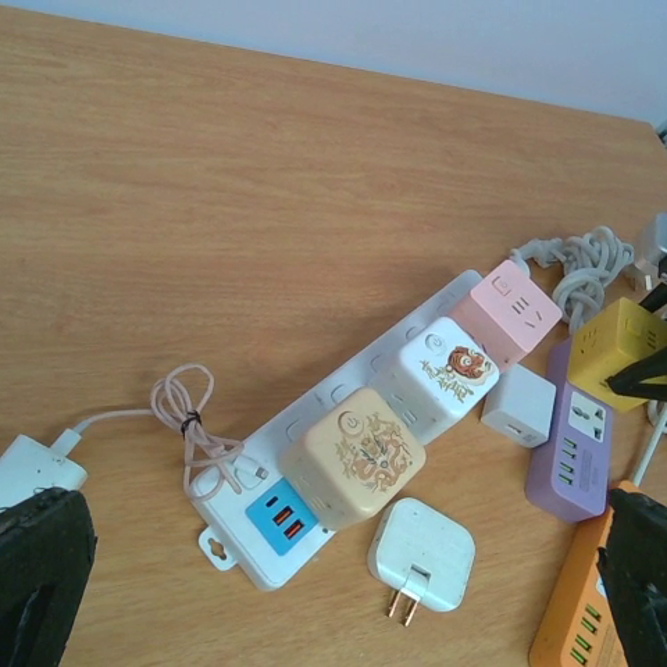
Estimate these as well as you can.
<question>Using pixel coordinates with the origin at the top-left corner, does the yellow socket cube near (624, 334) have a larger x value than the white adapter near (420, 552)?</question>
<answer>yes</answer>
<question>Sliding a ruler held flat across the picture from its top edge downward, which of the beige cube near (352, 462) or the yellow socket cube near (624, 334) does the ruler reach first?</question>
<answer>the yellow socket cube</answer>
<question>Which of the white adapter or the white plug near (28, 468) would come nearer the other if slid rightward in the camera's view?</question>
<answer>the white plug</answer>
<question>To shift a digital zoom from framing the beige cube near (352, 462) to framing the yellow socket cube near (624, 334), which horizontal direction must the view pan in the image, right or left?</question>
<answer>right</answer>
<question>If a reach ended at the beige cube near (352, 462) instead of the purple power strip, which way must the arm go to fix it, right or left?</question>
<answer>right</answer>
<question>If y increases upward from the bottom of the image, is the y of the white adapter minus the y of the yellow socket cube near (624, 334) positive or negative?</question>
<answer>negative</answer>
